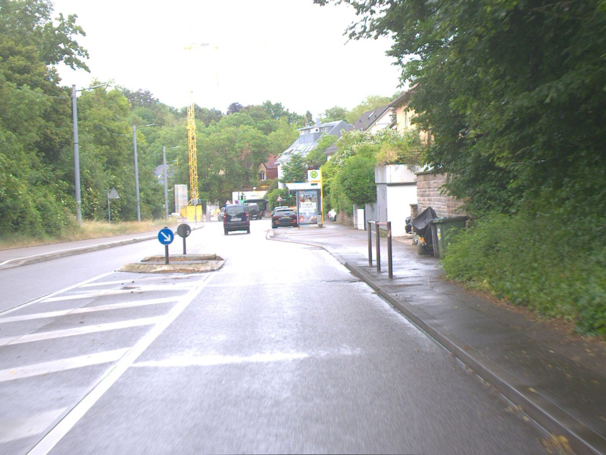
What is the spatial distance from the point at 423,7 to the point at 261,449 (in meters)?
8.47

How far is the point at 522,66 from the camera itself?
16.5 meters

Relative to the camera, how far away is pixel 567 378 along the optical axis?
414 inches

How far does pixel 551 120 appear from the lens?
700 inches

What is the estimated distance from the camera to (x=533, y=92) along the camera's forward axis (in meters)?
16.4

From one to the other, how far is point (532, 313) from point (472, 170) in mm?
13907

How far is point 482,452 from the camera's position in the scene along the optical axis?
812 centimetres

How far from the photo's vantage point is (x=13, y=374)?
38.8 feet

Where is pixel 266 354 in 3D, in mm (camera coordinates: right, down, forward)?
(-384, 1316, 13592)

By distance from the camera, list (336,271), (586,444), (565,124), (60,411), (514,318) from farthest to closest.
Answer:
(336,271) → (565,124) → (514,318) → (60,411) → (586,444)

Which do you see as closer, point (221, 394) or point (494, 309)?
point (221, 394)

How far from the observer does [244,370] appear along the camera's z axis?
40.4 feet

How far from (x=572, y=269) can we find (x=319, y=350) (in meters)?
2.94

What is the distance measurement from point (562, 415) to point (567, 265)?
7.41 meters

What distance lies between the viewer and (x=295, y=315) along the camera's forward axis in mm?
18085

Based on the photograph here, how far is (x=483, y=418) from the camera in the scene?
943cm

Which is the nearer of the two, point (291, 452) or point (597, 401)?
point (291, 452)

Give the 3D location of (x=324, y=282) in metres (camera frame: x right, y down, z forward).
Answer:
(0.44, 1.10, 26.11)

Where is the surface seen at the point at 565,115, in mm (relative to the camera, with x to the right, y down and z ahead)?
(3457, -1465, 17068)

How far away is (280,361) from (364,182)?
2204 inches

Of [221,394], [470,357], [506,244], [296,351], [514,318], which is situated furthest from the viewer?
[506,244]

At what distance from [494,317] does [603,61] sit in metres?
3.44

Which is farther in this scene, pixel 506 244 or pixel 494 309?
pixel 506 244
